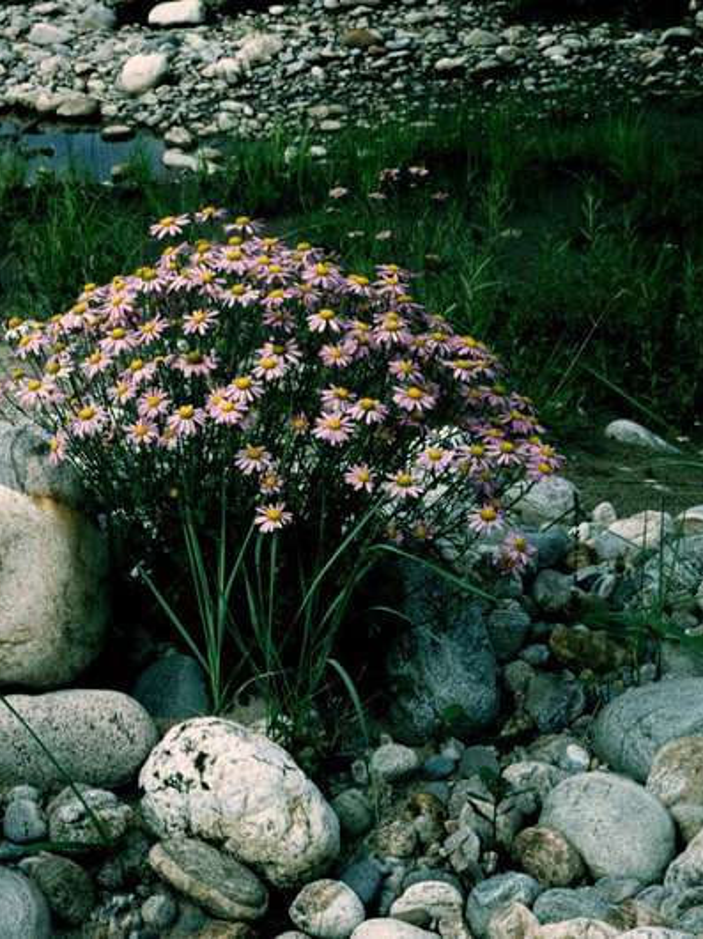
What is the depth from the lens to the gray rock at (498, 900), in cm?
281.4
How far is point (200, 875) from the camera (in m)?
2.793
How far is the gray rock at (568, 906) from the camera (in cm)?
275.6
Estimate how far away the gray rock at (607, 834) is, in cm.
294.3
